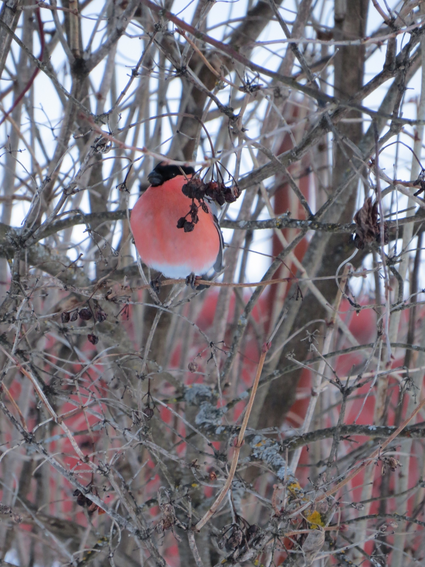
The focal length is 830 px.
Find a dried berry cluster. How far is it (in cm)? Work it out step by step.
Position in the image: (200, 195)
Endpoints: (176, 223), (237, 185)
Apparent span = √((237 - 176)² + (223 - 185)²) = 72 px
Real span ≈ 6.0 cm
Depth = focal length × real span / apparent span = 830 × 6.0 / 72 = 69.2 cm
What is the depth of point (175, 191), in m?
0.898
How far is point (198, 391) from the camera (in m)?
0.973
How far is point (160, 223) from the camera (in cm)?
88.7
